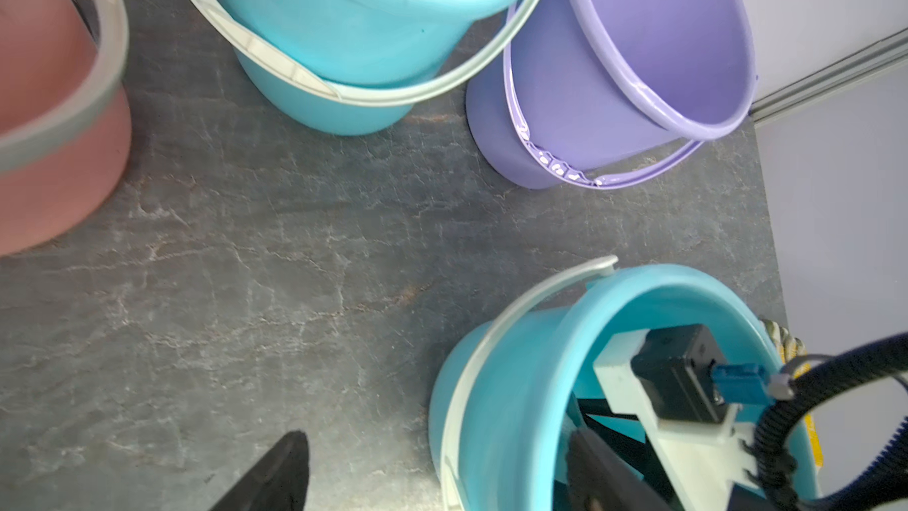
Operator: To reach the salmon-pink plastic bucket near (74, 112), which way would the teal plastic bucket near (342, 32) need to slide across the image, right or left?
[A] right
[B] left
Robot: B
Operator: In the frame, which way do you look from the teal plastic bucket near (342, 32) to find the salmon-pink plastic bucket near (74, 112): down or up?
[A] up
[B] down
Robot: B
Operator: Assess: does a 0.13 meters forward motion of the gripper leave the fingertips short of the salmon-pink plastic bucket near (74, 112)?
[A] No
[B] Yes
Robot: A
